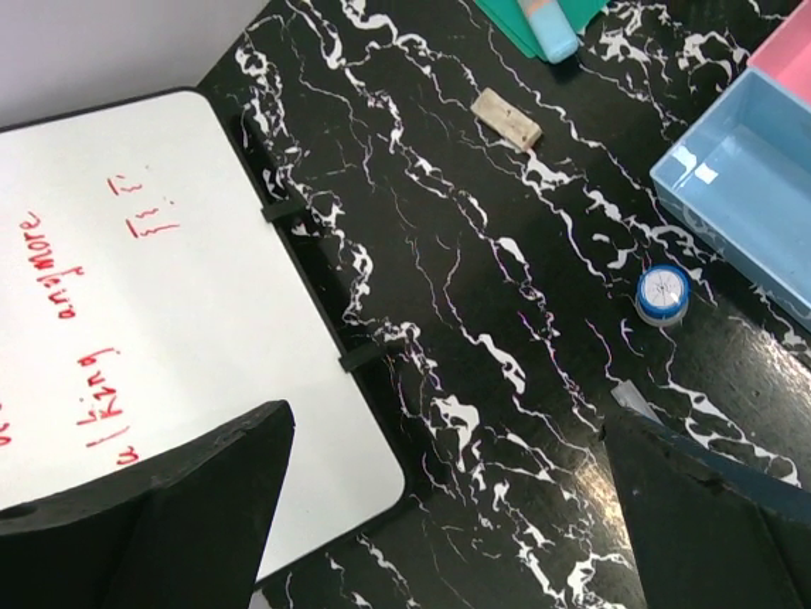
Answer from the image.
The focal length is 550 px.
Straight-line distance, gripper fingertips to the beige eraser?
12.4 inches
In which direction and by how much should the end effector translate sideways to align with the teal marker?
2.6 inches to the right
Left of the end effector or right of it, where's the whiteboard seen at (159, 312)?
left
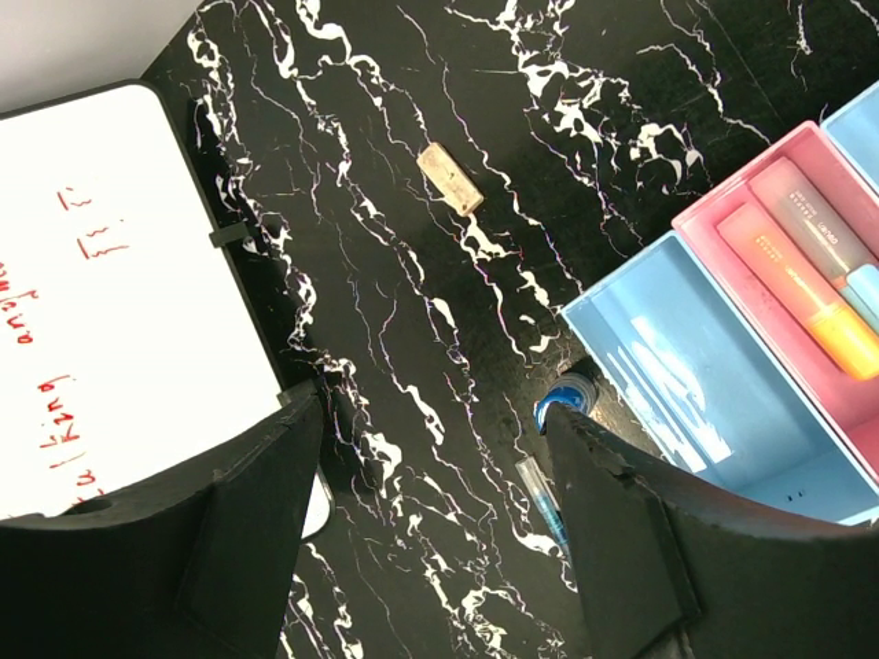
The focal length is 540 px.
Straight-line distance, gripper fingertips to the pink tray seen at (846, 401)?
11.5 inches
